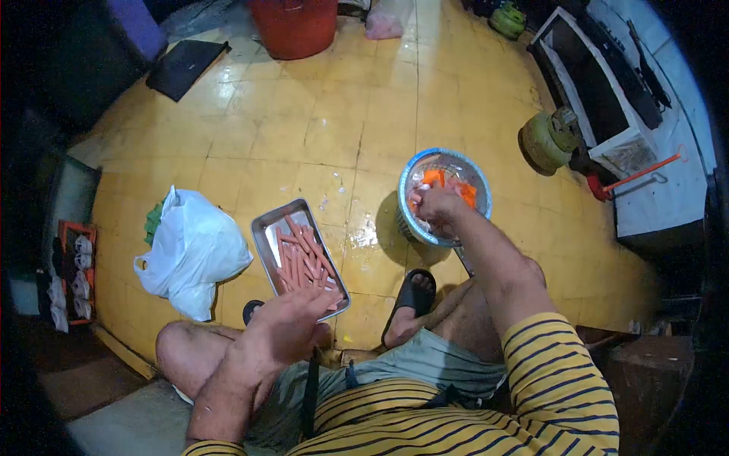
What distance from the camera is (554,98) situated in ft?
2.880

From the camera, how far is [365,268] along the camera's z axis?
2.375 ft

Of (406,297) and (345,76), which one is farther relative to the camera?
(345,76)

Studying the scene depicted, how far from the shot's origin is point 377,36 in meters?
0.874

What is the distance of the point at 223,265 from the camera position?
0.586 metres

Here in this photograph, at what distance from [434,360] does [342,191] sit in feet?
1.853

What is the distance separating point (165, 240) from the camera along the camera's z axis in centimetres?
53.5

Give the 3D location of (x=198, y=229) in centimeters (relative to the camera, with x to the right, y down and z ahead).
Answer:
(-46.4, 0.9, 53.7)

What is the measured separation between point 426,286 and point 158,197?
3.592 ft

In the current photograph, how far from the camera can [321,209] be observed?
0.746 meters

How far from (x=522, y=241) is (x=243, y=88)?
1301mm

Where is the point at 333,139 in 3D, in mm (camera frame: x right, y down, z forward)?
(-111, -305, 777)

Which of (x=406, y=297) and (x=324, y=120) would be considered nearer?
(x=406, y=297)

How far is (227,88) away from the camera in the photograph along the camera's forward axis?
78.5 centimetres

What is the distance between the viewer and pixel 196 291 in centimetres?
53.8

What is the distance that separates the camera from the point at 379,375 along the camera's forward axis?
0.364 meters

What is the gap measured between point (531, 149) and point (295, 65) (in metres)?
1.086

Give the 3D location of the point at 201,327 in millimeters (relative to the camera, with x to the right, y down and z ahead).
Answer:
(-303, 185, 327)

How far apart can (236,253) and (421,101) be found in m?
0.875

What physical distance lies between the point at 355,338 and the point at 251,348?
1.650ft

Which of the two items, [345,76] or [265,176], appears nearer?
[265,176]
